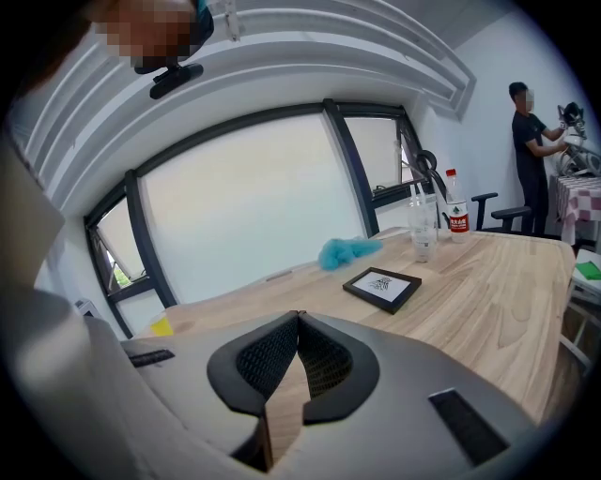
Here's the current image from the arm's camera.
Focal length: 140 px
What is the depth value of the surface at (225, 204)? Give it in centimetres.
It's about 85.4 cm away.
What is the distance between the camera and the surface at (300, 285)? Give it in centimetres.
44.4 cm from the camera.
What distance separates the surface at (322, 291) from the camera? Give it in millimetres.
Estimated at 369 mm.
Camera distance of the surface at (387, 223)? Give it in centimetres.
Roughly 106.5 cm.
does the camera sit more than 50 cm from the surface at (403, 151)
Yes.
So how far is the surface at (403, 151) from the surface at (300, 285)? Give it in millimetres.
It comes to 1721 mm.
